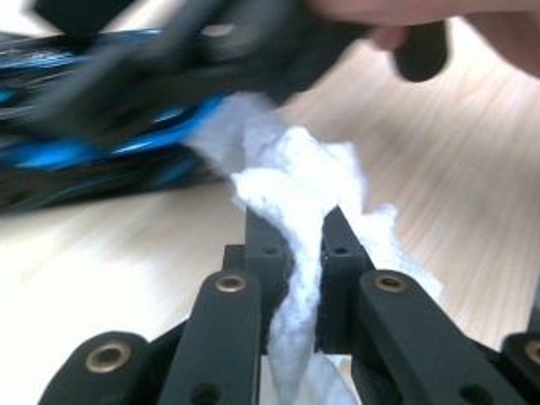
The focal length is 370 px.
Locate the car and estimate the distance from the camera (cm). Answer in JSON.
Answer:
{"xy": [49, 127], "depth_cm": 9.4}

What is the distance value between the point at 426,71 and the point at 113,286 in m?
0.14

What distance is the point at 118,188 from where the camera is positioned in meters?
0.13

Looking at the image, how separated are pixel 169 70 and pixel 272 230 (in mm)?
44

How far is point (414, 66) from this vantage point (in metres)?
0.15

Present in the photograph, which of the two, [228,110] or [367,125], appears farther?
[367,125]

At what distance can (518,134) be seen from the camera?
0.22 meters

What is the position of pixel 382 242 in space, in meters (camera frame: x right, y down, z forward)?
(0.030, 0.011, 0.099)

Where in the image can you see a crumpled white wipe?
(302, 186)

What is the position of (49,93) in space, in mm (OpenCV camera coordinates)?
(-57, -28, 92)

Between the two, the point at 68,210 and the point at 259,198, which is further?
the point at 68,210

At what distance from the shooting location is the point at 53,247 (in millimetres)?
119

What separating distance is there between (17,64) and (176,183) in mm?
63

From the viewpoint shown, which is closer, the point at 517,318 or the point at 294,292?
the point at 294,292

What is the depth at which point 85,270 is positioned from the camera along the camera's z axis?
0.12 m

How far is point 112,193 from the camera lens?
0.433 ft

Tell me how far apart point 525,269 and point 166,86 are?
0.17 metres

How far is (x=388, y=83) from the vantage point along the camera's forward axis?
0.21 m

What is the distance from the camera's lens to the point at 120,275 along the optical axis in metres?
0.12
